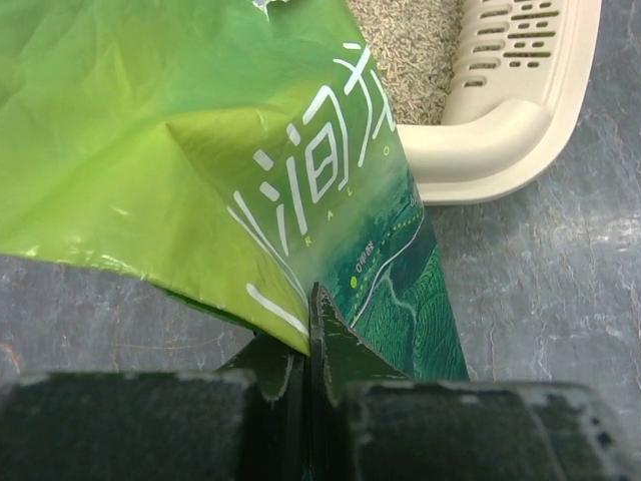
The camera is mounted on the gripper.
Input: What's the camera depth reading for the spot at column 222, row 89 (centimetres)?
Output: About 10.2 cm.
Input: distance the spot at column 533, row 196 and the spot at column 516, row 301
(in centimetres)
Output: About 7.8 cm.
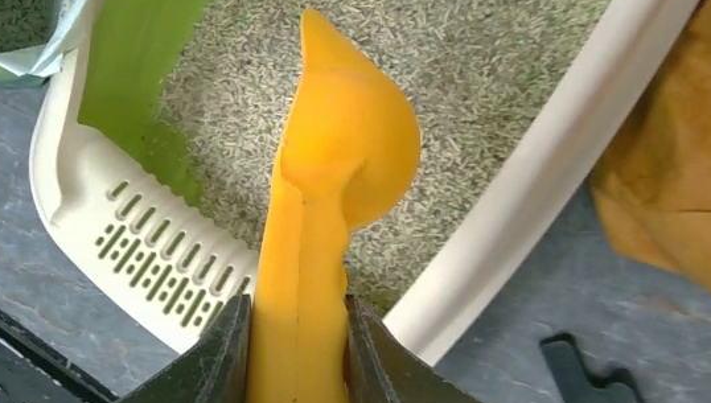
Input: What's the camera depth reading for the spot at column 122, row 385 (centimetres)?
Output: About 43.6 cm.
Input: distance the spot at column 298, row 24 and the spot at column 251, row 206
(in centimetres)
Output: About 12.2 cm.
